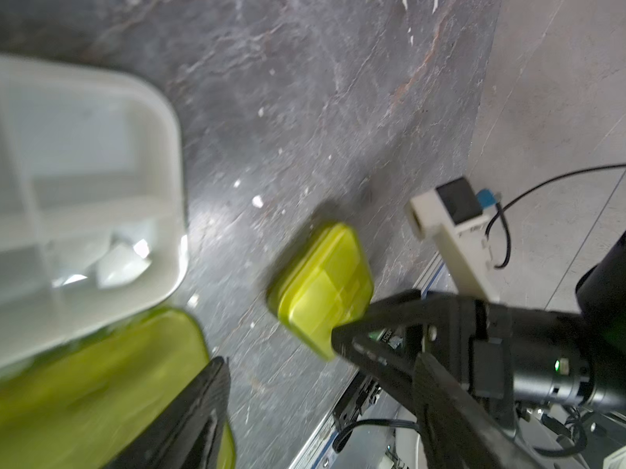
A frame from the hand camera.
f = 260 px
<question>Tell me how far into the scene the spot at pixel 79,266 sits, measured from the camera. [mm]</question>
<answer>75 millimeters.</answer>
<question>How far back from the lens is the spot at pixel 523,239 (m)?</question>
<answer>0.459 meters.</answer>
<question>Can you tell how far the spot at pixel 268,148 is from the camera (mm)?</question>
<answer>120 millimeters.</answer>
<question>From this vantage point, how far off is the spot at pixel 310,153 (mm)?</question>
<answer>140 millimeters.</answer>
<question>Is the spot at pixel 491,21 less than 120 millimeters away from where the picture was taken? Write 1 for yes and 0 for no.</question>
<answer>0</answer>
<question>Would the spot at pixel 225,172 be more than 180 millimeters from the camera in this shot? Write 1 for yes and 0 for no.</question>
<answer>0</answer>
